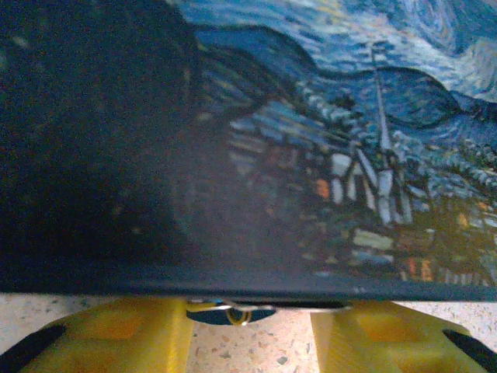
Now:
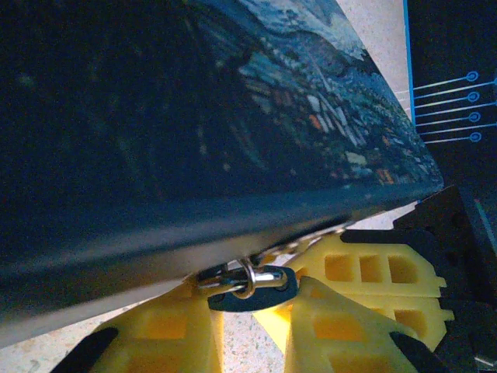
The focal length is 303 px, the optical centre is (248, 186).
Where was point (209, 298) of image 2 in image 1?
on the gripper
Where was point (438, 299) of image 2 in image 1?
out of view
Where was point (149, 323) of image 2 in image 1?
on the gripper
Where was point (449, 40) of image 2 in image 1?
out of view
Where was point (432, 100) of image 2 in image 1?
out of view
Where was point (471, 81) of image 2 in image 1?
out of view
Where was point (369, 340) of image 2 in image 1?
on the gripper
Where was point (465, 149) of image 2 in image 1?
out of view
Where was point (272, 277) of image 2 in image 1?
moved
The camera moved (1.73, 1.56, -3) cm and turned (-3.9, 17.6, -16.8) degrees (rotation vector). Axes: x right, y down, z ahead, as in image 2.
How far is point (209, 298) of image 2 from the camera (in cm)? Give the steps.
Same point in image 1: it moves with the camera, so can't triangulate
Estimated depth ≈ 7.7 cm
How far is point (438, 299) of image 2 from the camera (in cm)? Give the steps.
Same point in image 1: out of view, so can't triangulate
Estimated depth ≈ 10.7 cm
